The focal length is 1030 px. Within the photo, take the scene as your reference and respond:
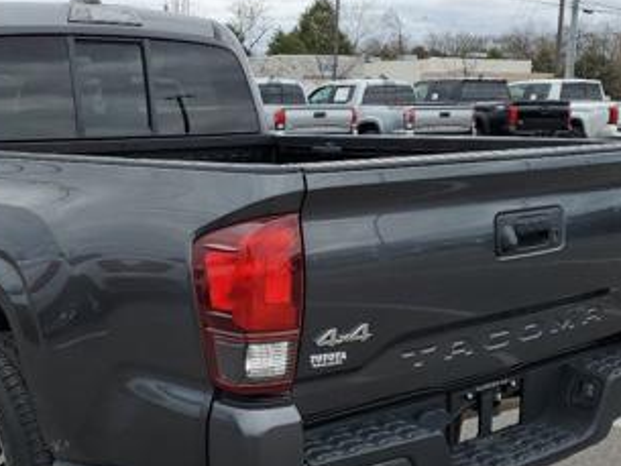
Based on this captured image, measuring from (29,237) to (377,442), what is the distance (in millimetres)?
1131

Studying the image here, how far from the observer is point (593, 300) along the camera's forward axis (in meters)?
3.40

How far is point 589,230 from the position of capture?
3276mm

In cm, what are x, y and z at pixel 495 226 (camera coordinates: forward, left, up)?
(294, -51, 1)

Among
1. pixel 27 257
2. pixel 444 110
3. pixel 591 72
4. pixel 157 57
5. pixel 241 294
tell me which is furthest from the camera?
pixel 591 72

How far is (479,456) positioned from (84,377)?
114cm

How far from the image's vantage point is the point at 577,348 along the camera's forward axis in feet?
11.3

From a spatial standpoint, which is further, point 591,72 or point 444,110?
point 591,72

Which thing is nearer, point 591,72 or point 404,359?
point 404,359

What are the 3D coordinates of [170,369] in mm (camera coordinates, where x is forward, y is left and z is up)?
(2546, 351, -341)

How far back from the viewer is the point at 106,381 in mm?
2664

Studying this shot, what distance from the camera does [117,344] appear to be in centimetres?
263

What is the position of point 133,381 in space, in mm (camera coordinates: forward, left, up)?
(2612, 456, -383)

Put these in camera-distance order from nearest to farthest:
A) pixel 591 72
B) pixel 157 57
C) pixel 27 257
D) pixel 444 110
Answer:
1. pixel 27 257
2. pixel 157 57
3. pixel 444 110
4. pixel 591 72

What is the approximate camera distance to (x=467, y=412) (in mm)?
3023

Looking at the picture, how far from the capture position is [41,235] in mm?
2848

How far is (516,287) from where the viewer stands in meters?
3.04

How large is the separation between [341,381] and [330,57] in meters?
75.3

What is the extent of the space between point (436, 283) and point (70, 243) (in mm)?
992

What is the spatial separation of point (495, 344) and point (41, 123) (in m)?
2.05

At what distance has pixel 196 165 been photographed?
2.54 meters

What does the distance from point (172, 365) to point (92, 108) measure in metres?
1.97
